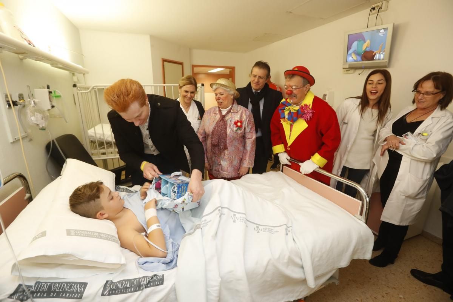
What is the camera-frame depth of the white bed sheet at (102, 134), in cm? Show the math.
Edge pixels: (87, 135), (113, 135)
Actual size across the view ~ 37.9 cm
Apparent size = 113 - 87 = 26 px
Focal length ~ 210 px
Depth = focal length * actual size / apparent size = 210 * 37.9 / 26 = 306.1 cm
